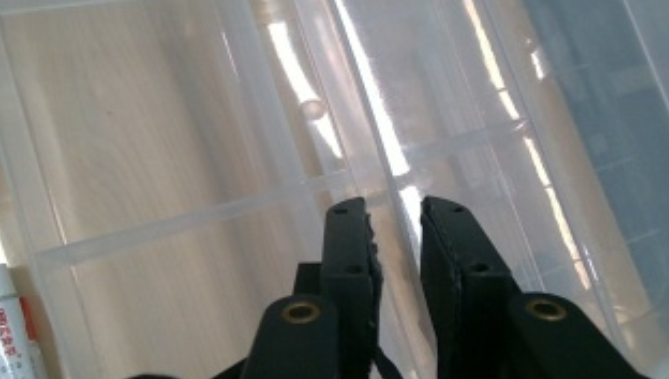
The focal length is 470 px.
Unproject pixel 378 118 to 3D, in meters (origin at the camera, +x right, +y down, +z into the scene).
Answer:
(0.029, -0.046, 0.307)

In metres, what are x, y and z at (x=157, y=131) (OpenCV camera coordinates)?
(-0.101, -0.033, 0.273)

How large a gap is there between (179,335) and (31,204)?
0.339 feet

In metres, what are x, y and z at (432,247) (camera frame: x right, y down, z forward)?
(0.019, 0.011, 0.091)

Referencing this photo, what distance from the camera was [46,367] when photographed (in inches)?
9.30

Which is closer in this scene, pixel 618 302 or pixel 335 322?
pixel 335 322

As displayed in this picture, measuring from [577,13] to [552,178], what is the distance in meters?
0.136

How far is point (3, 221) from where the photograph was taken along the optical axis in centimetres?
24.5

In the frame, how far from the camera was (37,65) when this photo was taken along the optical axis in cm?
26.6

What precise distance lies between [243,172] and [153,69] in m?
0.080

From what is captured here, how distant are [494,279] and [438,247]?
0.050ft

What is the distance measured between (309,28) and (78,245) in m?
0.190

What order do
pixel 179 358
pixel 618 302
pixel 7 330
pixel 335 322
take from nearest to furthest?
pixel 335 322
pixel 7 330
pixel 179 358
pixel 618 302

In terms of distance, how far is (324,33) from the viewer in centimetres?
31.2

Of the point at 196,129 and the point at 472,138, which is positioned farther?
the point at 472,138

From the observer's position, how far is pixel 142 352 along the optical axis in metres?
0.248

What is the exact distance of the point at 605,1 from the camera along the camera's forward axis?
0.360 m

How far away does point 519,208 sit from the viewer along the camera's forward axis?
0.316 meters

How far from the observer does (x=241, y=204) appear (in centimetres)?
27.5

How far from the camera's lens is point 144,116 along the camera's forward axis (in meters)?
0.273

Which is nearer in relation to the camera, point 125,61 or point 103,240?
point 103,240

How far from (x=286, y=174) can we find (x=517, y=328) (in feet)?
0.754

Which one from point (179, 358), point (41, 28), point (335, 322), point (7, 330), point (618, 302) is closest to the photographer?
point (335, 322)
